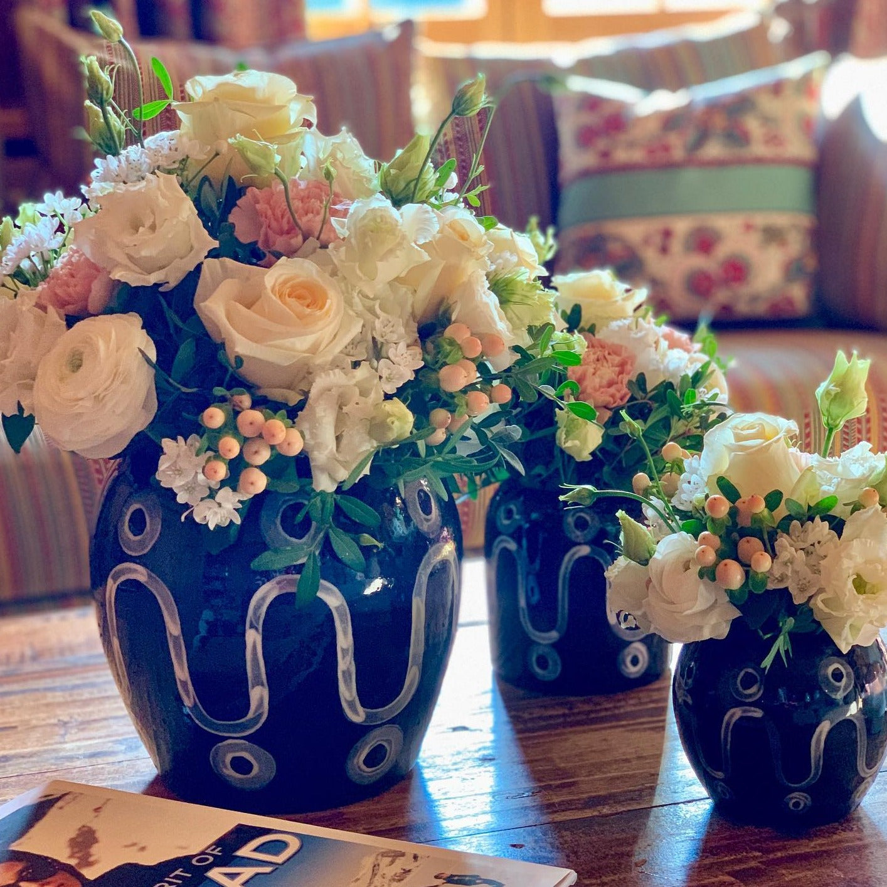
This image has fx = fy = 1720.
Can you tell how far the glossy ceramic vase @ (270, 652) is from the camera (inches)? 44.2in
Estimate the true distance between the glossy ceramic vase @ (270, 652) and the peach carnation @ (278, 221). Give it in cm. 28.1cm
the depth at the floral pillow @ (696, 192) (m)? 2.266m
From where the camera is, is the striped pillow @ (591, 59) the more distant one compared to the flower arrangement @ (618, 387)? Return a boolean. true
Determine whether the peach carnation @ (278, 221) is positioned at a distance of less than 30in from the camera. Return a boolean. false
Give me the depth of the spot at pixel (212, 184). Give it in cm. 113.1cm
